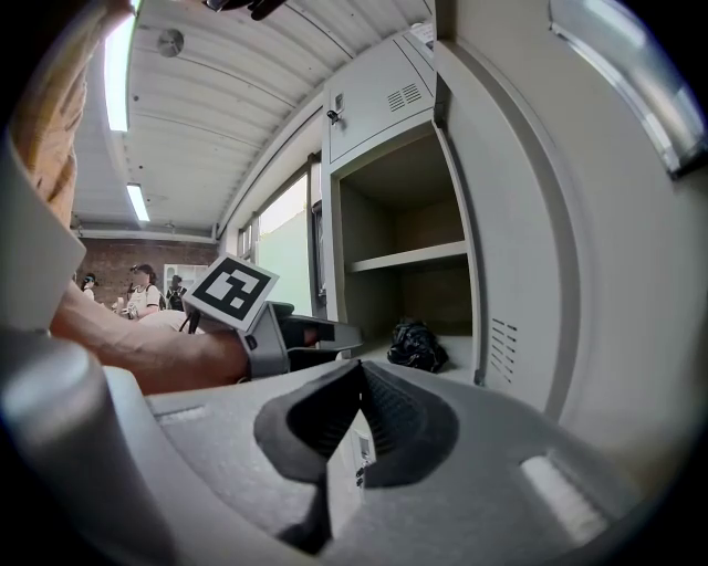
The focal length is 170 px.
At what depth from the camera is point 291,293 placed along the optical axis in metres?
1.862

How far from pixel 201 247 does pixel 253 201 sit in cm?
222.1

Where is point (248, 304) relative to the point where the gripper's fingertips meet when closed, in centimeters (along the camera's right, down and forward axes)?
(-8.0, -3.2, 1.4)

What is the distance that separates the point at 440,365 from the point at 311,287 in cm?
135.6

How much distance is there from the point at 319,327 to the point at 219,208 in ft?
13.106

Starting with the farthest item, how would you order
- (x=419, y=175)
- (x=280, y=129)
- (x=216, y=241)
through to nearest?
(x=216, y=241)
(x=280, y=129)
(x=419, y=175)

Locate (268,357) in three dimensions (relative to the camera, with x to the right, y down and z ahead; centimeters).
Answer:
(-6.5, 5.9, 10.9)

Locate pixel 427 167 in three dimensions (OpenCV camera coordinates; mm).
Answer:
(172, -269, 343)

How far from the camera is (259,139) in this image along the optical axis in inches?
58.90

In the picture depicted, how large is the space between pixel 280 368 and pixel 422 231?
25.74 inches

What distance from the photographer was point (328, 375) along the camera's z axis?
0.262 feet

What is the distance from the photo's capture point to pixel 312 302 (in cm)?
149.6

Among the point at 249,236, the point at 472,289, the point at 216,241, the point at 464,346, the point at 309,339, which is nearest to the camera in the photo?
the point at 309,339

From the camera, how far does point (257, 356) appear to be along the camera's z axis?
0.105 m

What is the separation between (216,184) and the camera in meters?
2.003

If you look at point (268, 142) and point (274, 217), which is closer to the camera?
point (268, 142)

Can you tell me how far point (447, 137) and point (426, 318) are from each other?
586 millimetres

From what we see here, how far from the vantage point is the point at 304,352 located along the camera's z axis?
144mm

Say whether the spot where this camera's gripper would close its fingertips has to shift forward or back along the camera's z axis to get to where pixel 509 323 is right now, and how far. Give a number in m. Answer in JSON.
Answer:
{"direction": "forward", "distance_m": 0.025}

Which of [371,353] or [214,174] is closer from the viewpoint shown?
[371,353]

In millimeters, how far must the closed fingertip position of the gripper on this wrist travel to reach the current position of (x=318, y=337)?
60

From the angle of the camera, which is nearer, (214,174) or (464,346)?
(464,346)

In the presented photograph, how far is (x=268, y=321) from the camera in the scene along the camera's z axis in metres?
0.124

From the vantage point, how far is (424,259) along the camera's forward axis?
10.95 inches

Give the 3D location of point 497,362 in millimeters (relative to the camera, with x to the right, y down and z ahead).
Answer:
(167, 99, 151)

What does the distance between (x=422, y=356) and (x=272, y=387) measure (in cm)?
23.8

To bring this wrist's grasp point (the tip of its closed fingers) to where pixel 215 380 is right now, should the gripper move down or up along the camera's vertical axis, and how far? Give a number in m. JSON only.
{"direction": "down", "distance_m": 0.024}
